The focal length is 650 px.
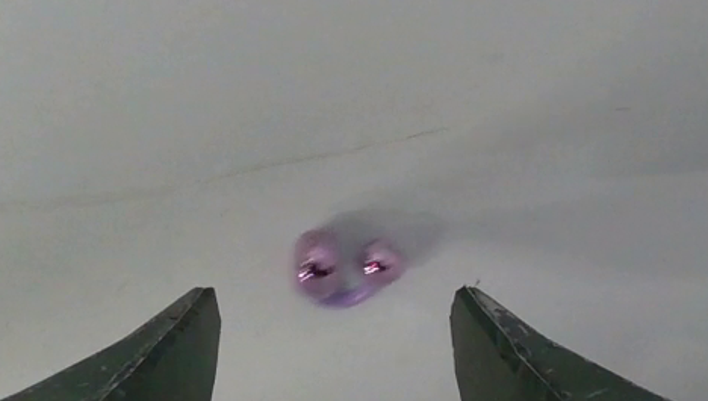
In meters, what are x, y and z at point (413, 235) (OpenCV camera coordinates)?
(0.016, 0.010, 0.181)

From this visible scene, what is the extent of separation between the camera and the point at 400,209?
178mm

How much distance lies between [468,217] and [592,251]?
36 millimetres

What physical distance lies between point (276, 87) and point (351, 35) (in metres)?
0.02

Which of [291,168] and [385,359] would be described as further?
[385,359]

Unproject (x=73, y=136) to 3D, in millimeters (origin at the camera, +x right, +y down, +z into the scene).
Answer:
(-76, -17, 174)

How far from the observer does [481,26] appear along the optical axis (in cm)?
16.0

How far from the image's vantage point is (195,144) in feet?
0.57

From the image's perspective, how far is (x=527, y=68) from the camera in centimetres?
16.4

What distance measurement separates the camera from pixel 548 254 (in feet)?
0.59

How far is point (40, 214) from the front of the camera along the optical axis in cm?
18.3

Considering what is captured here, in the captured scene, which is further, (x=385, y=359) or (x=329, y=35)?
(x=385, y=359)

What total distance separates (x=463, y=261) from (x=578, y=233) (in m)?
0.03

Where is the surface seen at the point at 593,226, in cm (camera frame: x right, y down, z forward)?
(6.5, 0.7, 17.7)

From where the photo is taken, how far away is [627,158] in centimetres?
17.1

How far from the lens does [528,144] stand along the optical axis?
6.71 inches

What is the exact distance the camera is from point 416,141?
0.562 feet

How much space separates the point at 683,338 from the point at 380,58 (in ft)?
0.39

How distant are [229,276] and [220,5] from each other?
0.07 meters

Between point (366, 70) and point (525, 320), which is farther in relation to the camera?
point (525, 320)

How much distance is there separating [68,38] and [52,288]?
7.5 centimetres
